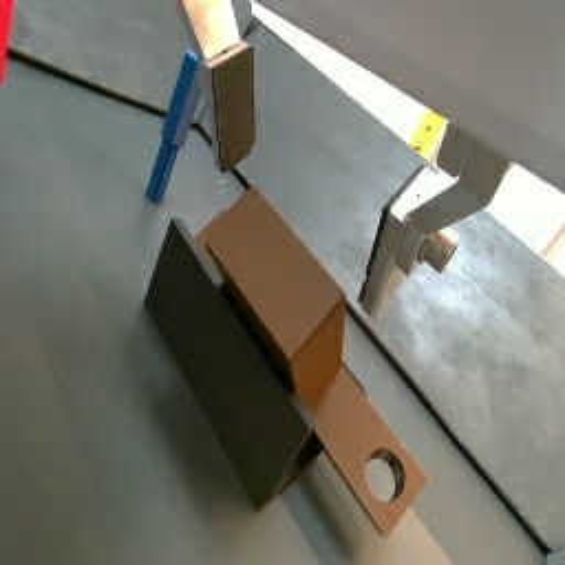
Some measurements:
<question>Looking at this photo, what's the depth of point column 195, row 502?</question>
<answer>Approx. 155 mm</answer>
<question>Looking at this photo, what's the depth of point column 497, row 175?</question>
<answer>Approx. 83 mm</answer>
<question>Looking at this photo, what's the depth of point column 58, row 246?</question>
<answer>Approx. 210 mm</answer>
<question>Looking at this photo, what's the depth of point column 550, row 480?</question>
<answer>Approx. 306 mm</answer>
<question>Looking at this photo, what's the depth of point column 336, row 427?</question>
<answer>Approx. 186 mm</answer>
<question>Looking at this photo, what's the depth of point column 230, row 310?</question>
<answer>Approx. 175 mm</answer>
